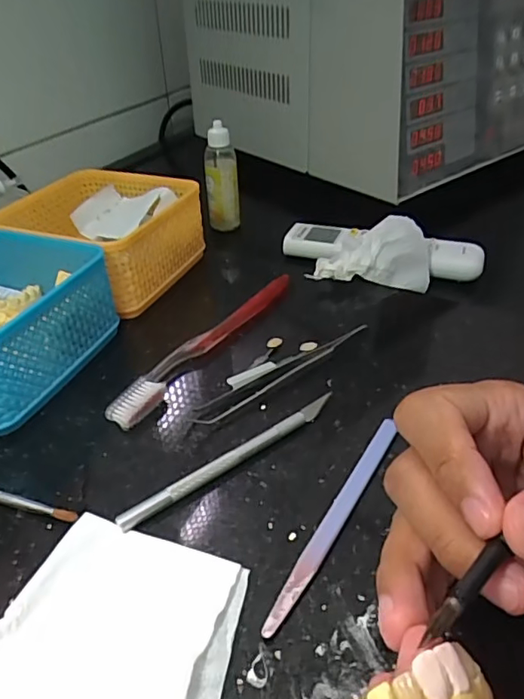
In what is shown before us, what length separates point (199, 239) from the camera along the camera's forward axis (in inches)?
18.58

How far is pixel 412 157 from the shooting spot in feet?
1.787

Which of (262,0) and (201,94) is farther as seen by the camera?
(201,94)

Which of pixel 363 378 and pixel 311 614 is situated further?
pixel 363 378

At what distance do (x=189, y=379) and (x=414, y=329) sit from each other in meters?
0.165

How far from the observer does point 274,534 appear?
0.259 metres

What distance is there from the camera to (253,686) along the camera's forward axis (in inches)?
8.13

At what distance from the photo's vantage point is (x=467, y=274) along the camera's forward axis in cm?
46.9

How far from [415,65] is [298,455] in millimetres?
411

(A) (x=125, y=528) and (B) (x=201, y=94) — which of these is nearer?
(A) (x=125, y=528)

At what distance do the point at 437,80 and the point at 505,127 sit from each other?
147 millimetres

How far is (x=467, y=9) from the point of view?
528 mm

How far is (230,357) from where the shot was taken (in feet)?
1.211

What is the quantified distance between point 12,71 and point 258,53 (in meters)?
0.563

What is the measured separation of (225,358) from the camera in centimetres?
36.7

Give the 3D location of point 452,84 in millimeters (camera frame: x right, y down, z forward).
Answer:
(195, -270, 550)

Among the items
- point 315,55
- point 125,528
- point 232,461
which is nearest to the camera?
point 125,528

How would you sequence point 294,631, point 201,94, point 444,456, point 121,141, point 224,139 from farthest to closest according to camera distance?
point 121,141
point 201,94
point 224,139
point 294,631
point 444,456

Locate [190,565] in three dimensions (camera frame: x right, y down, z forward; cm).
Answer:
(-3.2, 9.6, 24.3)

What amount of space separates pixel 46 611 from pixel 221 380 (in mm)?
163

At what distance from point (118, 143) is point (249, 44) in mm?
309

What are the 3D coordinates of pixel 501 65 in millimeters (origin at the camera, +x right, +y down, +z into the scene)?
(265, -314, 595)

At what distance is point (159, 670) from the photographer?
206 mm
